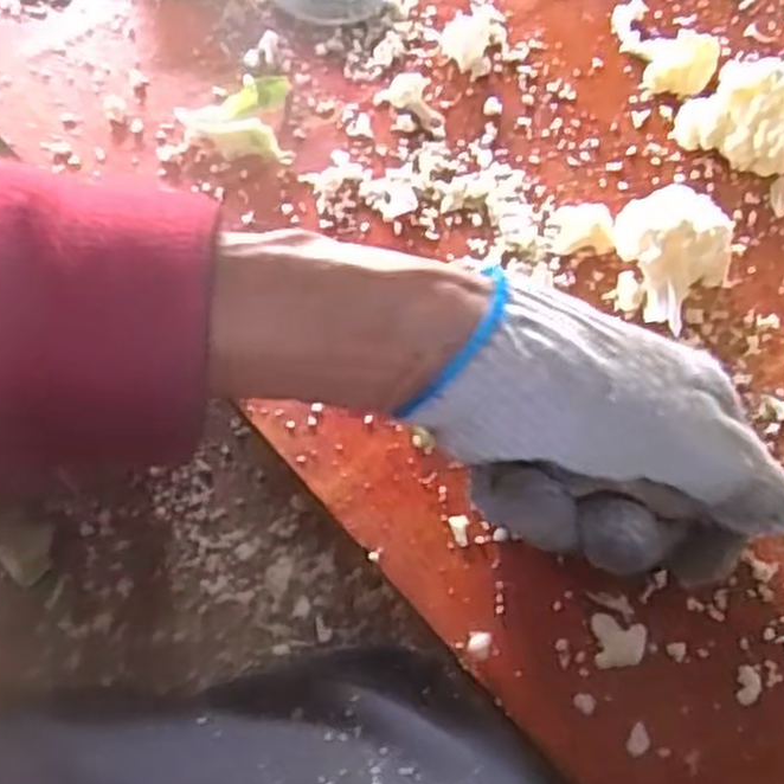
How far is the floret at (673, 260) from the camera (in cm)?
37.9
